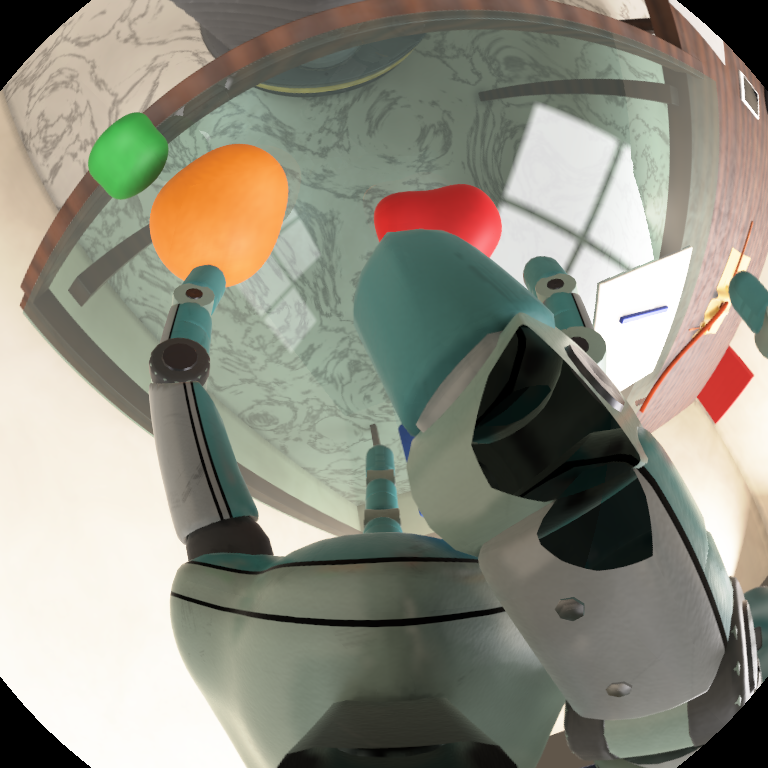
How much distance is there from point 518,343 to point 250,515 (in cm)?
5.8

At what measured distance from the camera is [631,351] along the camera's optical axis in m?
0.409

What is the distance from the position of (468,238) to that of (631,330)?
430mm

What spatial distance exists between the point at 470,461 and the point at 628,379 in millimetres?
704

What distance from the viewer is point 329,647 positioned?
0.063 feet

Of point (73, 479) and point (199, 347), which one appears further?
point (73, 479)

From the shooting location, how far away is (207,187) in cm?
10.7

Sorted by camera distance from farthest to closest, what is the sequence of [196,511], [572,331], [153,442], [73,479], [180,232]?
[153,442] → [73,479] → [180,232] → [572,331] → [196,511]

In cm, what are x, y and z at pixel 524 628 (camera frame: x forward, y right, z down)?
(1.5, 1.1, 1.9)

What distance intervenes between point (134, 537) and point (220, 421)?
1047 mm

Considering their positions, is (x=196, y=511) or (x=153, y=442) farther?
(x=153, y=442)

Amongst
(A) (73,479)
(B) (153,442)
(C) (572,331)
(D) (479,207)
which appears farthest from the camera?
(B) (153,442)

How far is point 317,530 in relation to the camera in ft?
5.819

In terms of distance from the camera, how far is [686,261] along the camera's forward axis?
0.876 ft

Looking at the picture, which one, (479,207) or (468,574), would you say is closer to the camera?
(468,574)

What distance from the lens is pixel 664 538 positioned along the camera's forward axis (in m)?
0.009

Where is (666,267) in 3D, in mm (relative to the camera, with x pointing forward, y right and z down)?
(275, 444, -183)

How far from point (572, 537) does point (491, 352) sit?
0.024 meters

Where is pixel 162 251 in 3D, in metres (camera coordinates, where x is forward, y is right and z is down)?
(0.118, -0.124, -0.074)

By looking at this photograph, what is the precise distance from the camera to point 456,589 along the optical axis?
2.4 cm

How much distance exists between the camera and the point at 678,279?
29.4 centimetres

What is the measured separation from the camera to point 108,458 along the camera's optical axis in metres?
0.619

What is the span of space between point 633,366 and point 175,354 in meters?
0.692
